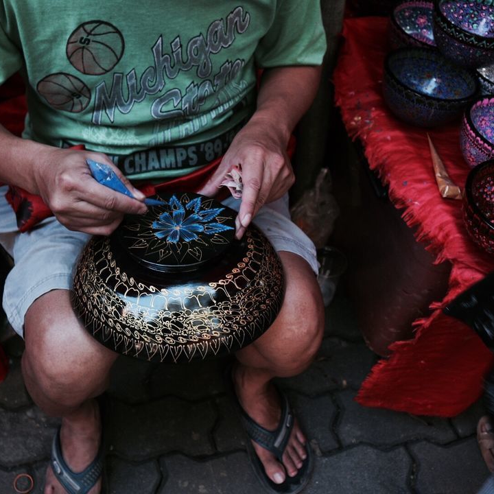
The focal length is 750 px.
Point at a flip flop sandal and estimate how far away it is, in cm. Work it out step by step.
Position in the image: (274, 446)
Endpoints: (230, 366), (296, 492)
Apparent span = √((296 - 230)² + (492 - 366)²) = 142 px
Actual span ≈ 20.3 cm
Distance from the camera = focal length × actual span / apparent span = 750 × 20.3 / 142 = 107.2 cm
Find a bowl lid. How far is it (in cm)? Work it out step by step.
Position in the image: (178, 233)
Endpoints: (114, 243), (234, 222)
Apparent span = √((234 - 114)² + (243 - 222)²) = 122 px
Actual span ≈ 13.0 cm
Distance from the camera = focal length × actual span / apparent span = 750 × 13.0 / 122 = 79.9 cm
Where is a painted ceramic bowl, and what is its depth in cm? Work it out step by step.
Position in the image: (178, 283)
Endpoints: (71, 291), (281, 274)
Apparent span = √((281 - 71)² + (291 - 274)²) = 211 px
Actual span ≈ 22.3 cm
Distance from the camera = focal length × actual span / apparent span = 750 × 22.3 / 211 = 79.3 cm
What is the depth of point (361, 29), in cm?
119.4
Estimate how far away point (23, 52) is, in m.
0.816
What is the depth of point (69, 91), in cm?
84.9
